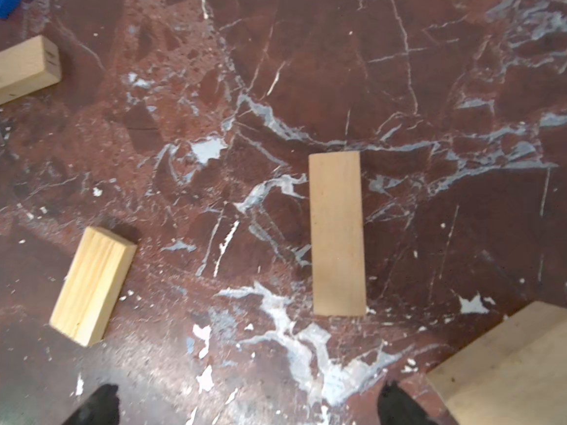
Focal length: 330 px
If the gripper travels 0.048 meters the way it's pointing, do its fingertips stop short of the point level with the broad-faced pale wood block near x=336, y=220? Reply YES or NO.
YES
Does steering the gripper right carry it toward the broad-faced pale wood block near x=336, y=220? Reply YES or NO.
YES
